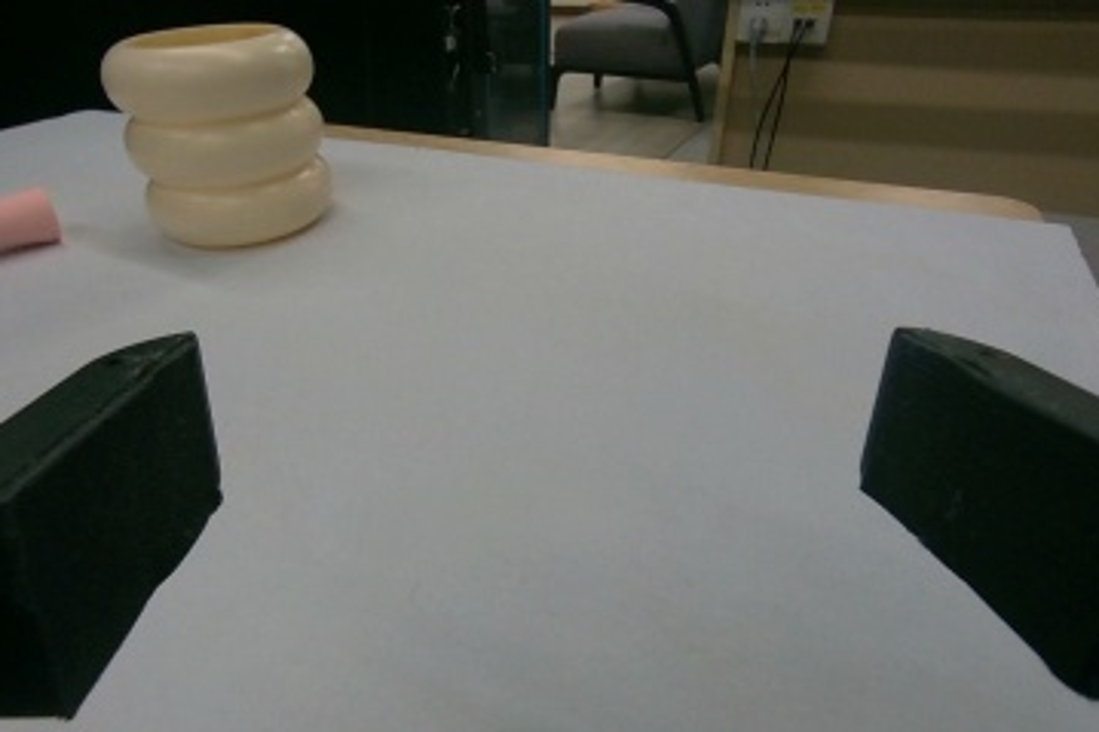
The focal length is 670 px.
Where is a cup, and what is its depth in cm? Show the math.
Position in the image: (221, 133)
Edges: (126, 151), (319, 119)
Apparent span = √((319 - 126)² + (151 - 119)²) = 196 px
Actual span ≈ 10.0 cm
Depth = focal length · actual span / apparent span = 670 · 10.0 / 196 = 34.2 cm
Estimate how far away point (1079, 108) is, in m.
1.159
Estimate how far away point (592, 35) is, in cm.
304.4
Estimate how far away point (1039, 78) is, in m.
1.168
